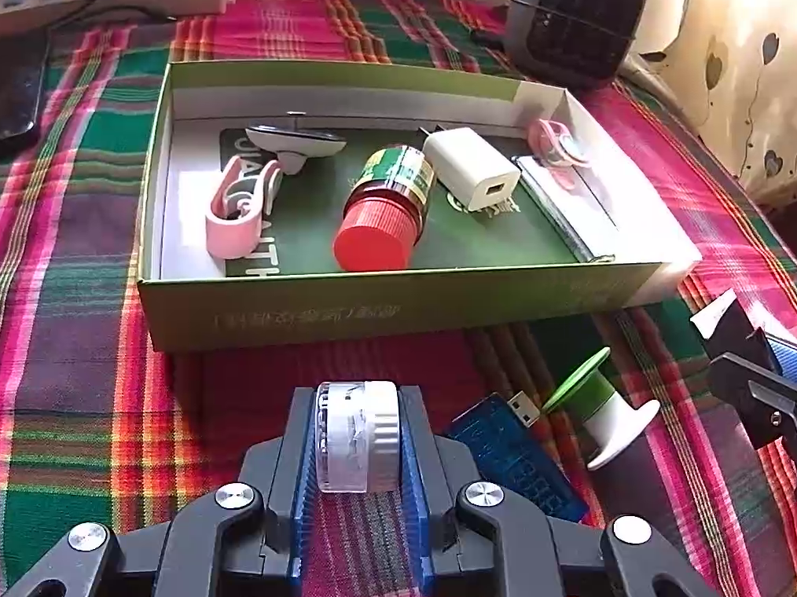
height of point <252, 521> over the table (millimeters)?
Point <252, 521> is 62 millimeters above the table.
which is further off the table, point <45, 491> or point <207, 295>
The one that's higher is point <207, 295>.
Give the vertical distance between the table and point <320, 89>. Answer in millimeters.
Point <320, 89> is 21 millimeters above the table.
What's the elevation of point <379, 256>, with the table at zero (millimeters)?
Measured up from the table, point <379, 256> is at 22 millimeters.
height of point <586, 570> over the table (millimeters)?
Point <586, 570> is 77 millimeters above the table.
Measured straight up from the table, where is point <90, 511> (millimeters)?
Relative to the table, the height of point <90, 511> is 0 millimeters.
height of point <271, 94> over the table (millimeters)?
Measured up from the table, point <271, 94> is at 17 millimeters.
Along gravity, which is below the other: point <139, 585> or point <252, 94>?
Of point <139, 585> and point <252, 94>, point <252, 94> is lower.
